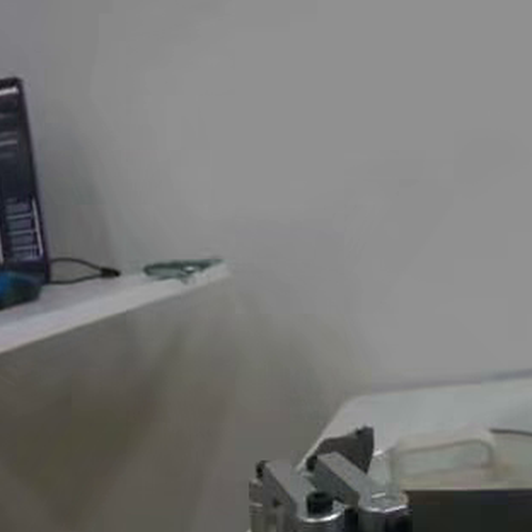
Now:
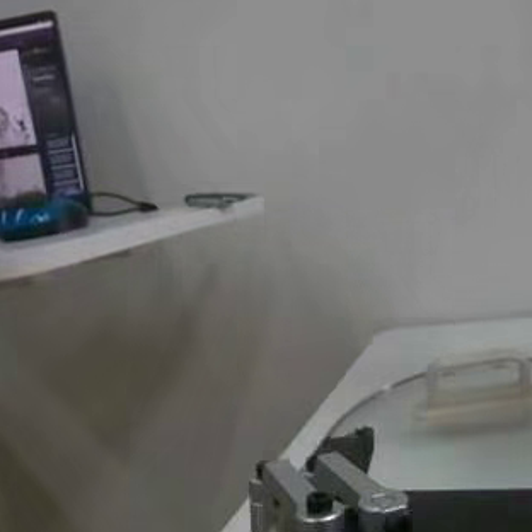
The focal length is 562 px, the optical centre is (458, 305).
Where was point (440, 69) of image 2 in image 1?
[410, 133]
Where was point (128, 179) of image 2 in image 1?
[92, 243]
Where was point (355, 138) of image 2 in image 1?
[325, 202]
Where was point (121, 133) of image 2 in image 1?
[86, 196]
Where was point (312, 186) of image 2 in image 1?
[282, 249]
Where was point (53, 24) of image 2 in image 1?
[18, 90]
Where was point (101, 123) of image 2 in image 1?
[65, 186]
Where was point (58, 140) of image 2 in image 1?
[18, 205]
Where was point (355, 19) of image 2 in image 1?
[325, 85]
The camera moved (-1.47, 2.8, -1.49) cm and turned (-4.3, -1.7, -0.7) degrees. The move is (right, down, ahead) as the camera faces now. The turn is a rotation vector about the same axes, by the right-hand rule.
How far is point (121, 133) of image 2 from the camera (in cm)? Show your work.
Same point in image 1: (86, 196)
Lens distortion: small
Without the rotation = (86, 196) rotated by (4.3, 1.7, 0.7) degrees = (105, 150)
Parallax in y = 150 - 133 = 17 px
Pixels from centre = 150 - 305 = -155 px
Depth = (focal length * move down - pixels from centre * move ahead) / parallax = (562 * 2.8 - (-155) * (-1.49)) / 17 = (1573.6 - 230.95) / 17 = 1342.65 / 17 = 79.0 cm
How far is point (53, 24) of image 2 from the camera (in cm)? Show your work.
Same point in image 1: (18, 90)
Lens distortion: too large to triangulate
Estimated depth ≈ 69.7 cm
